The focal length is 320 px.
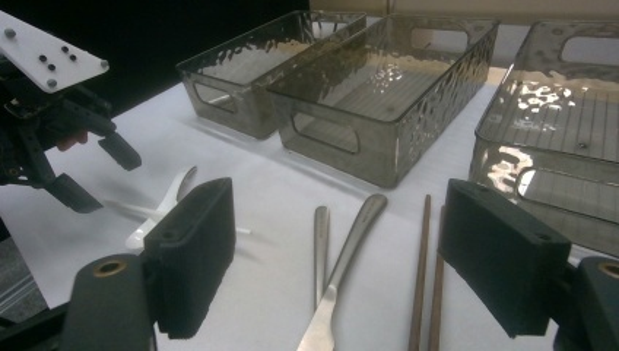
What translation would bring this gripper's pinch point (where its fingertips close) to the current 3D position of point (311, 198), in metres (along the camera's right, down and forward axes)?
(-0.006, 0.015, 0.198)

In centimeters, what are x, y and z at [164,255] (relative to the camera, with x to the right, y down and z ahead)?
(-2.9, 1.6, 6.4)

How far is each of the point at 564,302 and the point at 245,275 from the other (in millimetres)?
225

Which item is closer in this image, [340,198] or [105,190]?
[340,198]

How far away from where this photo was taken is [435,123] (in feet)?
1.063

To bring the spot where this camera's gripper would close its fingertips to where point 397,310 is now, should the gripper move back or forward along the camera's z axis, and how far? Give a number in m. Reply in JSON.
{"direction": "forward", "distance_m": 0.104}

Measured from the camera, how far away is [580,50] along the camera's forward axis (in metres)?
0.368

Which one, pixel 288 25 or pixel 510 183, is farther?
pixel 288 25

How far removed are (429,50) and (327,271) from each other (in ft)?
1.193

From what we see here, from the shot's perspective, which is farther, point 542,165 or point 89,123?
point 89,123

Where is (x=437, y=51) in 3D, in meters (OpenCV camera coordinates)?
(0.184, -0.177, 0.453)

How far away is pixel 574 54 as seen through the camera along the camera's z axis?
1.225ft

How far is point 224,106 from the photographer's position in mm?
407

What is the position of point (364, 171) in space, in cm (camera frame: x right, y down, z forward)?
(5.3, -0.4, 30.7)

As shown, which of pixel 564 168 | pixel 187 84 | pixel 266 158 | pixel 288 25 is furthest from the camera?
pixel 288 25

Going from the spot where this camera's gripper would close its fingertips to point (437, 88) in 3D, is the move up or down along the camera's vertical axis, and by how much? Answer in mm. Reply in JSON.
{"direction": "up", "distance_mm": 87}

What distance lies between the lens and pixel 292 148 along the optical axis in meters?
0.368

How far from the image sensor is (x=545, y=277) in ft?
0.216

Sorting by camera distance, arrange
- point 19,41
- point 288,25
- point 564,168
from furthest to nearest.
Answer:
1. point 288,25
2. point 19,41
3. point 564,168

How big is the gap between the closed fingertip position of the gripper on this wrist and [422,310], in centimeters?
14.9

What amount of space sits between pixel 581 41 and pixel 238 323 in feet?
1.543

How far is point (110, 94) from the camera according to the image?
23.34 inches

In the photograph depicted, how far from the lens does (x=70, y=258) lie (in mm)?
301

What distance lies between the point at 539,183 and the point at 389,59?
29.1cm

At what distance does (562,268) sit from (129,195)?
39.2 centimetres

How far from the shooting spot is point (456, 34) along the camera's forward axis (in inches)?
17.06

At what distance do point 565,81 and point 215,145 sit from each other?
0.441 meters
